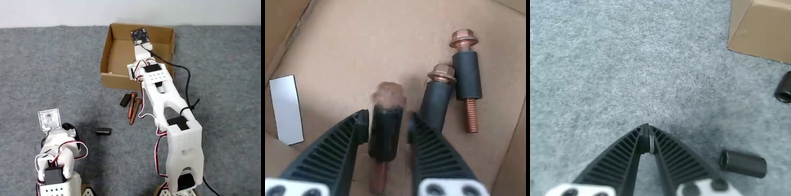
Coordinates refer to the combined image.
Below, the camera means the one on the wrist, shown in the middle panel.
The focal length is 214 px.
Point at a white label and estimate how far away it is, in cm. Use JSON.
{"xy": [286, 109], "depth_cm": 15.7}
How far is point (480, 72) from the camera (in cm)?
17.1
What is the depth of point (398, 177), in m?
0.15
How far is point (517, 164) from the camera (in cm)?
14.2
